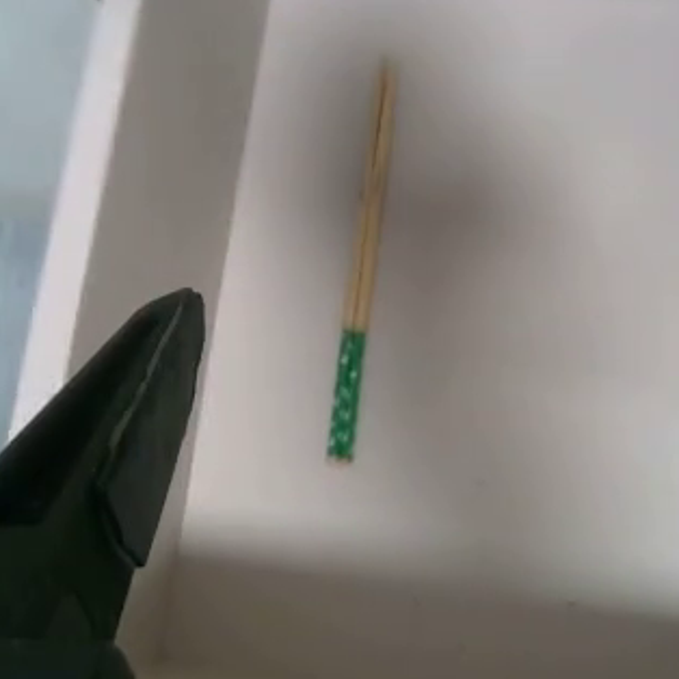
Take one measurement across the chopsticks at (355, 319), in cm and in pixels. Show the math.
Actual span ≈ 22.5 cm
Endpoints: (338, 461), (388, 65)
Apparent span = √((388 - 338)² + (461 - 65)²) = 399 px
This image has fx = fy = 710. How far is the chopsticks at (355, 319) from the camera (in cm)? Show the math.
Distance from the camera = focal length · actual span / apparent span = 710 · 22.5 / 399 = 40.0 cm
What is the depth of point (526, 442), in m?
0.386
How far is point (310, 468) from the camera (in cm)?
39.6
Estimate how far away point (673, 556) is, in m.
0.375
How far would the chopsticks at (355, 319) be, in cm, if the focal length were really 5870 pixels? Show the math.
Distance from the camera = focal length · actual span / apparent span = 5870 · 22.5 / 399 = 331.0 cm
